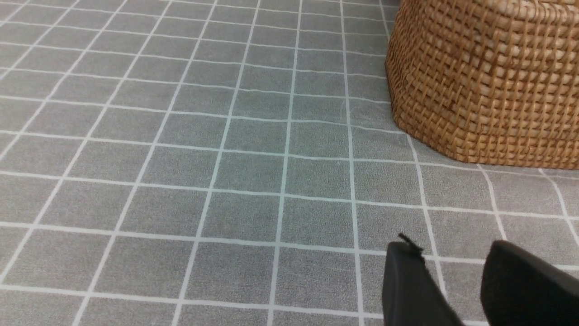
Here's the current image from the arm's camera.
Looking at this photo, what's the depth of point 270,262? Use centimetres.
23.8 centimetres

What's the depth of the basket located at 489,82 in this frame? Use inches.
10.5 inches

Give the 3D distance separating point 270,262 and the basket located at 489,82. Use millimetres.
181 millimetres

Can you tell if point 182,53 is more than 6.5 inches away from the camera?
Yes

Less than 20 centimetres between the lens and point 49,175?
No

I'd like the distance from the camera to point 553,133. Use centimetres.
28.4 centimetres

